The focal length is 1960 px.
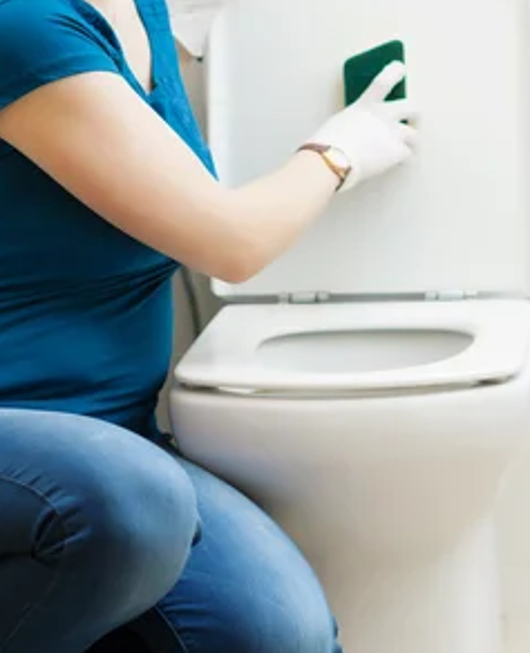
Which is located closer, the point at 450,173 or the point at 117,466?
the point at 117,466

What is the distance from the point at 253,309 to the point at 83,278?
396 mm

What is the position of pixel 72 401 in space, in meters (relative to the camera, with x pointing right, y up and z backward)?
(-0.17, -0.07, -1.80)

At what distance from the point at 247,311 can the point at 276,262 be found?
83 mm

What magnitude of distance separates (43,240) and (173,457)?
0.23m

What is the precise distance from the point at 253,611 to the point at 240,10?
78cm

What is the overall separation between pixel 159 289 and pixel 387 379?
0.26 meters

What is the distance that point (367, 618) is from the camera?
194 cm

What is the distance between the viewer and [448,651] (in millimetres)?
1948

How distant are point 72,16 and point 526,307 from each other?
649mm

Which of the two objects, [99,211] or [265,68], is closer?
[99,211]

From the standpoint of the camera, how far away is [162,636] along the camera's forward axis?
1.72 m

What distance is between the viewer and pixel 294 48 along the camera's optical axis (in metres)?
2.19

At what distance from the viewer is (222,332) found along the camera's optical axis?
2036 mm

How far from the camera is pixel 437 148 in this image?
2.17m

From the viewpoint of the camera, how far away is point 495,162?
2.18m

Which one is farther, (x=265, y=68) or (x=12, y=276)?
(x=265, y=68)

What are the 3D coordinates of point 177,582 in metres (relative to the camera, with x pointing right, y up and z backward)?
(-0.08, -0.22, -1.72)

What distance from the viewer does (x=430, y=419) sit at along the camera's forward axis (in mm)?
1761

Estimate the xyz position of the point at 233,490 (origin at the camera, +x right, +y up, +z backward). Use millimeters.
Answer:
(-29, -152, -1823)

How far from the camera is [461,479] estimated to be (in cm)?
181
